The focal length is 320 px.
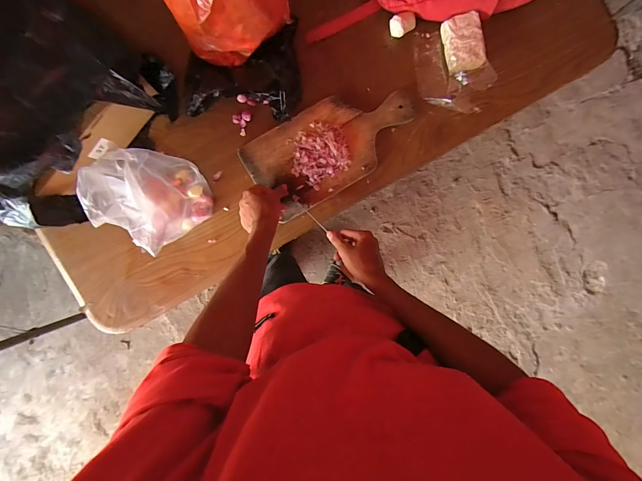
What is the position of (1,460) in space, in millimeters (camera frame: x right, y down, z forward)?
(-1262, 871, 1254)

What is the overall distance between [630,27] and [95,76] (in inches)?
83.54

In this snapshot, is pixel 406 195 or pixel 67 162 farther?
pixel 406 195

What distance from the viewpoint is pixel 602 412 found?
1439 mm

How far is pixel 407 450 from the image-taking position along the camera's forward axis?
22.9cm

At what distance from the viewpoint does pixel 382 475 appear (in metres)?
0.206

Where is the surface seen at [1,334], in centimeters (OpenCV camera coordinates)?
(-125.3, 37.0, 124.6)

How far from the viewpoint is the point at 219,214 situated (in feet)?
2.055

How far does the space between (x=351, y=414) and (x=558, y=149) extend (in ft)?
5.484

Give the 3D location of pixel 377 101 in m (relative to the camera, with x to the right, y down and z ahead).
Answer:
(0.111, -0.274, 0.627)

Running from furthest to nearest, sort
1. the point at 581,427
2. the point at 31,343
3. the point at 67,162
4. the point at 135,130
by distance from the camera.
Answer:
the point at 31,343 > the point at 135,130 > the point at 67,162 > the point at 581,427

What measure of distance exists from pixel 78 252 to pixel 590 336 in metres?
1.880

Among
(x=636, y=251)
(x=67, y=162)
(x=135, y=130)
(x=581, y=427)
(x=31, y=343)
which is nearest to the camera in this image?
(x=581, y=427)

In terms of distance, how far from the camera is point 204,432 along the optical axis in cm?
22.7

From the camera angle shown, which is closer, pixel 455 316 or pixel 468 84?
pixel 468 84

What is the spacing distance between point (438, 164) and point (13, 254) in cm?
179.8

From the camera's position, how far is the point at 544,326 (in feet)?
4.591

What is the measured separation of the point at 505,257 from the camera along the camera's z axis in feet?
4.552

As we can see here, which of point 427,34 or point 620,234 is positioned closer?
point 427,34

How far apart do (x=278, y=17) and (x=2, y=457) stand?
186.3 cm

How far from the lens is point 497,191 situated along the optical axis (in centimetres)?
137.9

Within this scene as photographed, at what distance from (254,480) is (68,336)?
1.463 metres

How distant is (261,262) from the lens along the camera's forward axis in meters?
0.454
